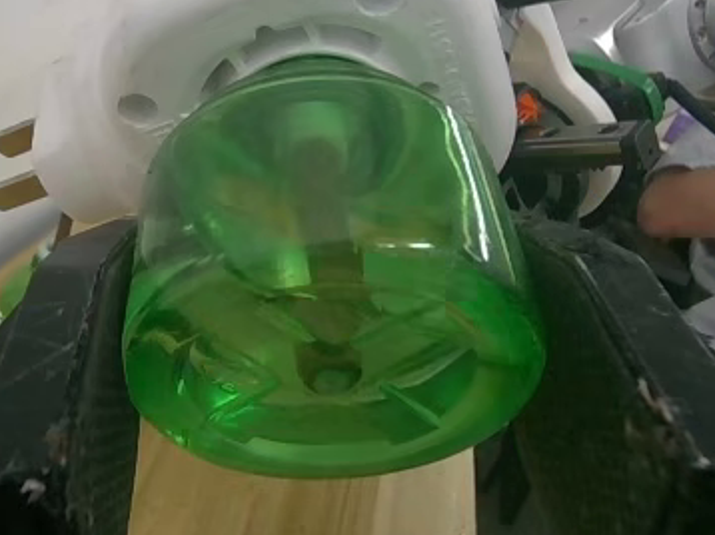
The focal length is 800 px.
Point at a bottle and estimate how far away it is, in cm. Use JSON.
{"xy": [322, 296], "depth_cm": 7.5}
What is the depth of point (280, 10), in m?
0.097
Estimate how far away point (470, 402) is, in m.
0.081
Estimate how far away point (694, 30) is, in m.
0.328
